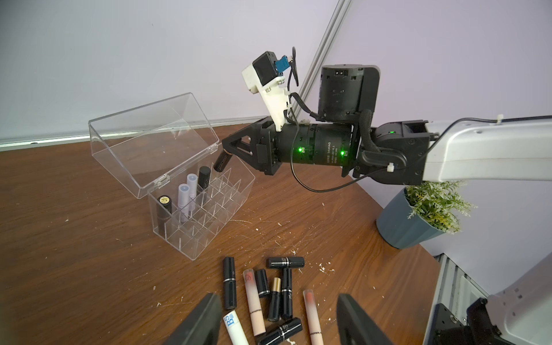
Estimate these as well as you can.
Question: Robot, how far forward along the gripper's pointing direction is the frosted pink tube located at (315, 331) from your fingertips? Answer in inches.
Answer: 5 inches

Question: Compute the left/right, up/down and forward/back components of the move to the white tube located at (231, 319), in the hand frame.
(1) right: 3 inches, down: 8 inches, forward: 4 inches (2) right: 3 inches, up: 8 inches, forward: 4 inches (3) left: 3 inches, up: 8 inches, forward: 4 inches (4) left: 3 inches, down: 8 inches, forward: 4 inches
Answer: 4

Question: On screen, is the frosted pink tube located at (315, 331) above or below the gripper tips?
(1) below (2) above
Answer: 1

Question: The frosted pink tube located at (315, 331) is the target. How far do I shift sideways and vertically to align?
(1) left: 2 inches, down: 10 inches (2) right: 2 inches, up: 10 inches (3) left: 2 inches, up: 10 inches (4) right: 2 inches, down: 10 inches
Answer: 4

